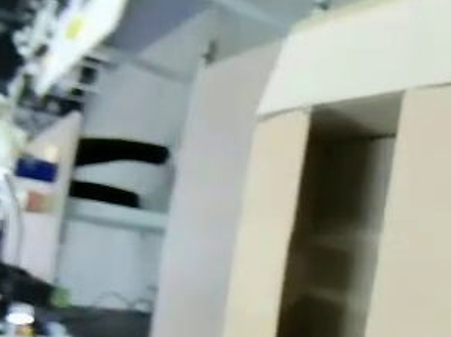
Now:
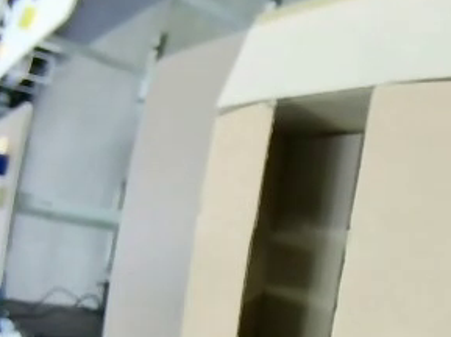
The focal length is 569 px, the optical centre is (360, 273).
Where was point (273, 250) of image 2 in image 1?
[315, 253]
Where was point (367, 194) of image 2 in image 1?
[399, 196]
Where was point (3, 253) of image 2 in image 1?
[55, 259]
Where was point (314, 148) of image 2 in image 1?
[353, 153]
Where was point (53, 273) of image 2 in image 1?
[105, 279]
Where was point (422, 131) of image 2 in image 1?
[450, 134]
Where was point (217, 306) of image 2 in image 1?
[257, 308]
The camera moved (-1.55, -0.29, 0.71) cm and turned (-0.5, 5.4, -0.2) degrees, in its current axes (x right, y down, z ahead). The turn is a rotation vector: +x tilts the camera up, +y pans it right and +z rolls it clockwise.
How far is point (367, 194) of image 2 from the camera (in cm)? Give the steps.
Match in image 1: (399, 196)
Lens distortion: small
Without the rotation = (399, 196) rotated by (0.5, -5.4, 0.2) degrees = (346, 191)
Parallax in x = 346 - 367 = -21 px
Pixels from centre = 346 - 360 = -14 px
Depth = (focal length * move right - pixels from centre * move ahead) / parallax = (569 * (-1.55) - (-14) * 0.71) / (-21) = (-881.95 - (-9.94)) / (-21) = -872.01 / (-21) = 41.5 cm
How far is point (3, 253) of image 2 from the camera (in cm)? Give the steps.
Match in image 1: (55, 259)
Lens distortion: too large to triangulate
Depth by eye: about 153.9 cm
